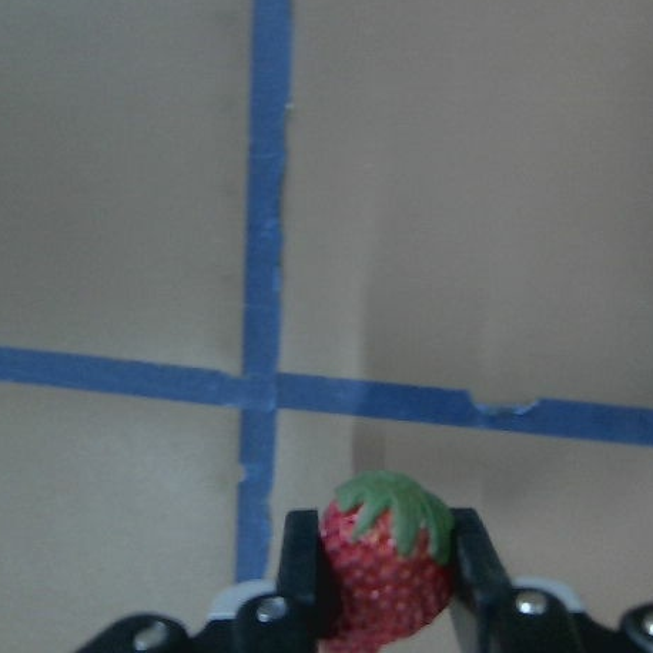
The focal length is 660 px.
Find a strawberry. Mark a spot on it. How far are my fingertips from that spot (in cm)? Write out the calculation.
Where the fingertips would meet: at (381, 551), depth: about 16.0 cm
Strawberry: at (384, 528), depth: about 13.3 cm
Forward = object depth - fingertip depth = 13.3 - 16.0 = -2.7 cm
Right of the fingertips: about -0.2 cm
Down from the fingertips: about -1.5 cm
Straight-line distance = sqrt(forward^2 + right^2 + down^2) = sqrt((-2.7)^2 + (-0.2)^2 + (-1.5)^2) = 3.1 cm
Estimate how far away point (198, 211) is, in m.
0.166
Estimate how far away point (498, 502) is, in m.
0.171
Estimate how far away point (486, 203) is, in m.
0.157
